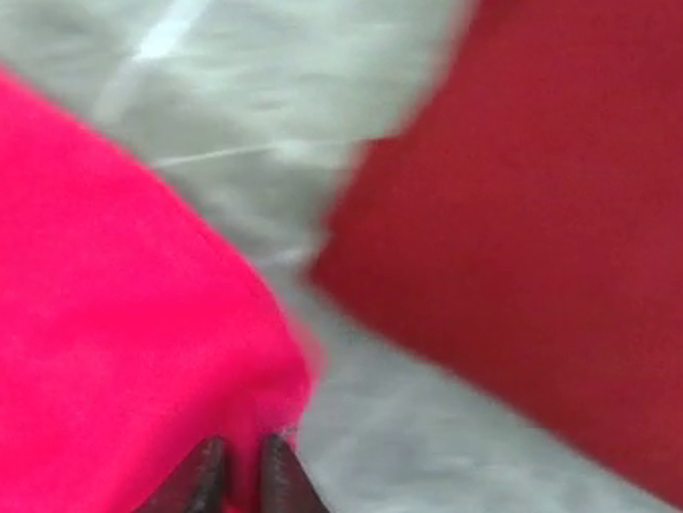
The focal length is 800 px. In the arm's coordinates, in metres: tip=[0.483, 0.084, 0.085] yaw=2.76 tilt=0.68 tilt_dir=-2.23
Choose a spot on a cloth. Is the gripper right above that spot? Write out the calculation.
Cloth: at (629, 223)
Going straight down, the gripper lands at: (220, 418)
Gap right in the image ≈ 0.110 m
Gap up in the image ≈ 0.040 m
Image right, in the arm's axes = (cos(yaw), sin(yaw)) = (cos(2.76), sin(2.76)) = (-0.928, 0.372)
Image up, in the arm's axes = (-sin(yaw), cos(yaw)) = (-0.372, -0.928)
Move = gap right × image right + gap up × image up = 0.110 × (-0.928, 0.372) + 0.040 × (-0.372, -0.928) = (-0.117, 0.004) m
Goal = tip + move = (0.483, 0.084) + (-0.117, 0.004) = (0.366, 0.088) m
Length of the move = √((-0.117)² + 0.004²) = 0.117 m
Lined up (within 0.02 m)? 0.117 ≥ 0.02, so no
